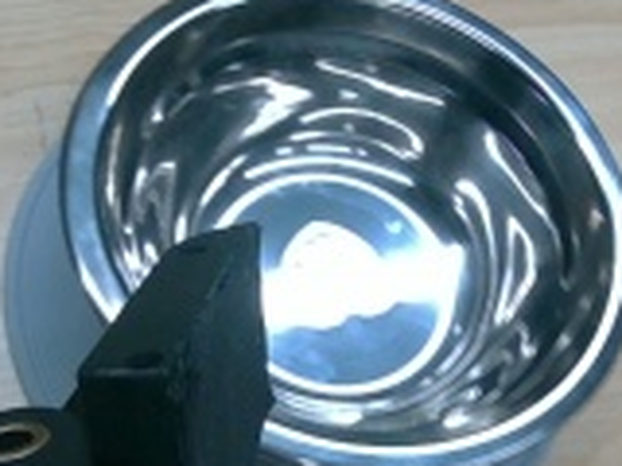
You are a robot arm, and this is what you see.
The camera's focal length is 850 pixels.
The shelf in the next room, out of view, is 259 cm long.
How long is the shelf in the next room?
259 cm
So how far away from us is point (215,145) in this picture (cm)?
23.7
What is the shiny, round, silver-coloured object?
It is a metal bowl.
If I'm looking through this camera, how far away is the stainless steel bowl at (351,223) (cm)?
24.7
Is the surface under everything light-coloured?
Yes, it is.
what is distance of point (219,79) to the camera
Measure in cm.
23.0
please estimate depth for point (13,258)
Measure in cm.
22.7
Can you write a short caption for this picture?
A black gripper reaches over a shiny metal bowl on a pale wood-look surface.
